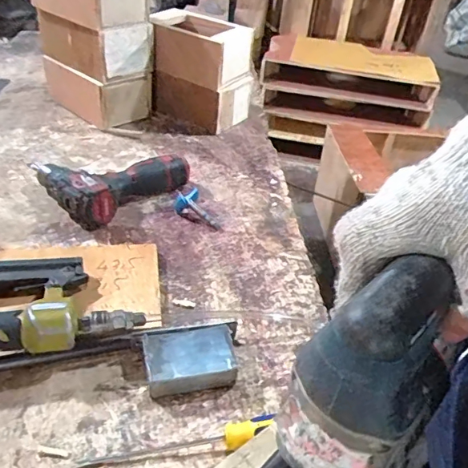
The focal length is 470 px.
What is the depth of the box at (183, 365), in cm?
49.4
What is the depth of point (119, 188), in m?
0.711
